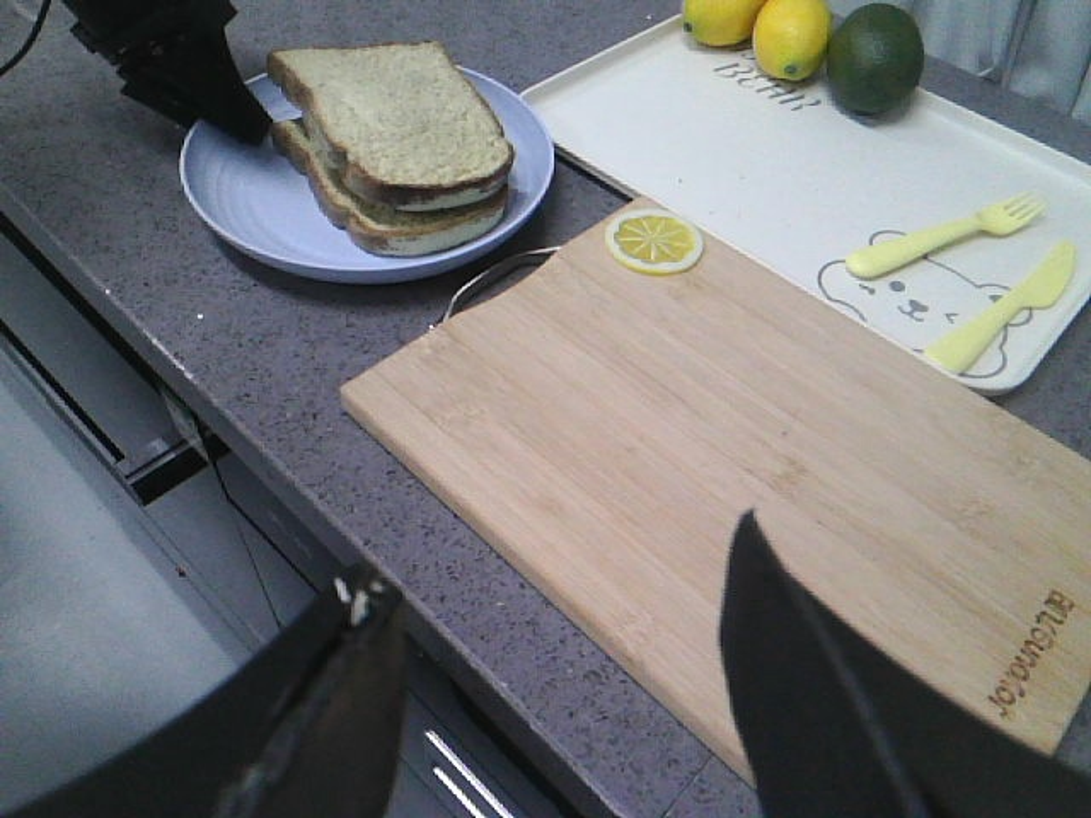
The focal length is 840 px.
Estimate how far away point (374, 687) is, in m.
0.101
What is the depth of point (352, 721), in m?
0.092
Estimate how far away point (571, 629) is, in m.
0.356
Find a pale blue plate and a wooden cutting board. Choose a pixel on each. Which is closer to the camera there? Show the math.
Pale blue plate: pixel (239, 207), depth ~ 51.5 cm
Wooden cutting board: pixel (716, 443), depth ~ 40.5 cm
Depths: 40.5 < 51.5
Closer to the camera: wooden cutting board
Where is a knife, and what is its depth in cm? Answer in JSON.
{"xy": [1004, 309], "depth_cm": 49.7}
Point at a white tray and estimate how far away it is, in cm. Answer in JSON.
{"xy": [749, 162], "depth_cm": 58.5}
